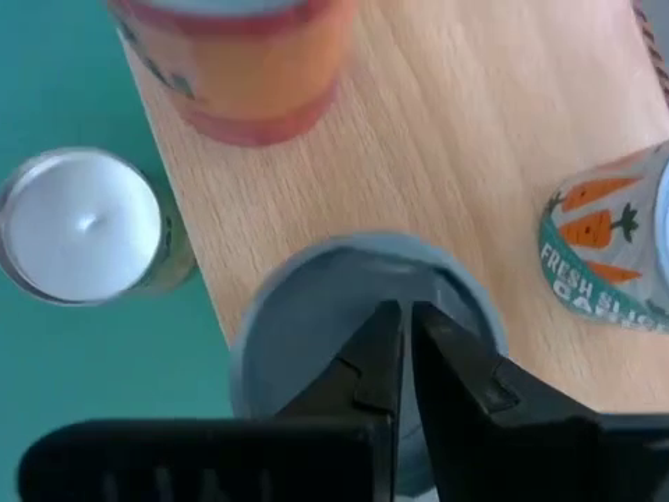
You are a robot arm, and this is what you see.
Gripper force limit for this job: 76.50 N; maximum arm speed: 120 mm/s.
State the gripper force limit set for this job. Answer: The gripper force limit is 76.50 N.
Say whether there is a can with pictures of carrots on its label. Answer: Yes, a can on the right has carrots on its label.
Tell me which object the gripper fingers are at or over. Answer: A round gray container
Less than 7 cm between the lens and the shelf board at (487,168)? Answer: no
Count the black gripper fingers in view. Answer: There are two black gripper fingers.
